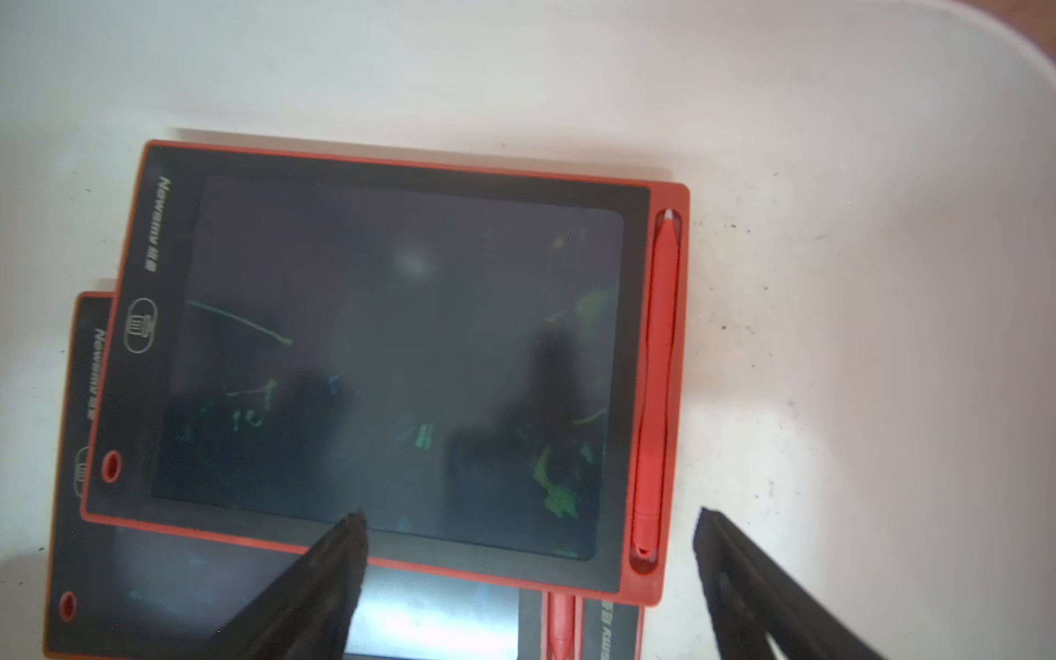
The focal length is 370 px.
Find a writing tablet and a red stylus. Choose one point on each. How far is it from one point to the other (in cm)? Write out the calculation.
Writing tablet: pixel (383, 328), depth ~ 14.6 cm
Red stylus: pixel (665, 248), depth ~ 13.6 cm
Offset in the image plane ~ 11.1 cm
Depth offset = 14.6 - 13.6 = 1.0 cm
Straight-line distance = sqrt(offset in the image plane**2 + depth offset**2) = sqrt(11.1**2 + 1.0**2) = 11.1 cm
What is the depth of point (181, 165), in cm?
15.1
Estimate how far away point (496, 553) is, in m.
0.132
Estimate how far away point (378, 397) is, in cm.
14.2
